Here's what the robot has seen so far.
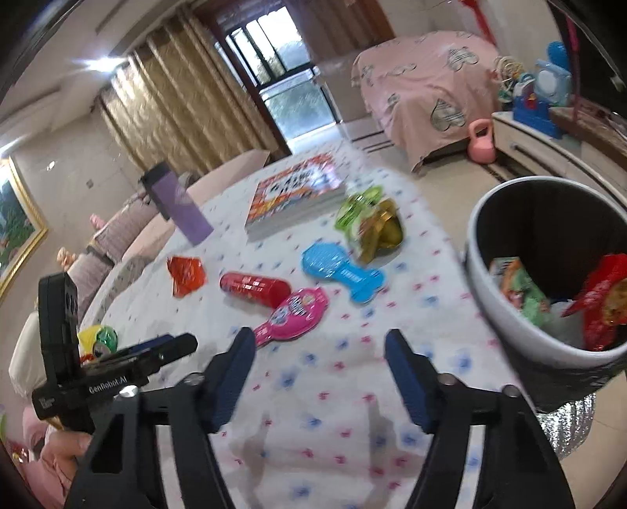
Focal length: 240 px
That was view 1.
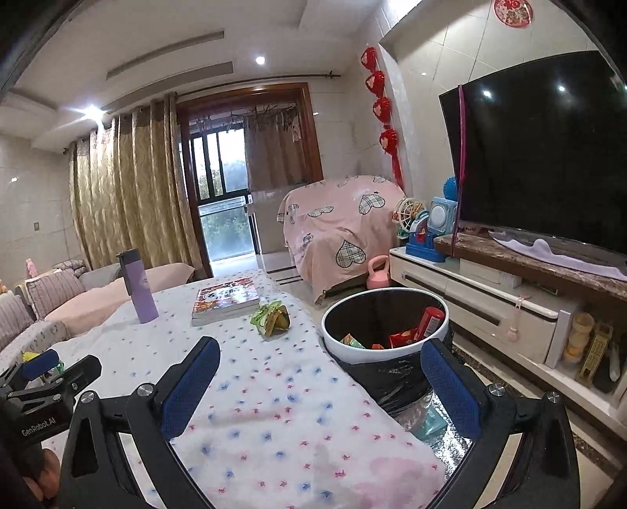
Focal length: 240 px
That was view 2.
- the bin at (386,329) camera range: 462 mm
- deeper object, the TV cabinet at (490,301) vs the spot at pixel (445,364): the TV cabinet at (490,301)
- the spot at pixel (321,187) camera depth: 2218 mm
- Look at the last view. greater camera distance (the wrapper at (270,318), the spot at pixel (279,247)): the spot at pixel (279,247)
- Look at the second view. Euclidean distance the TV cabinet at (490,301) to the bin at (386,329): 617 mm
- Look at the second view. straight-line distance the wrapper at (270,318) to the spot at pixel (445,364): 357 mm
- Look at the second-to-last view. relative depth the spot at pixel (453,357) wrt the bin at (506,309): 22 mm
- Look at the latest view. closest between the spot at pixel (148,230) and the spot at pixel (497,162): the spot at pixel (497,162)
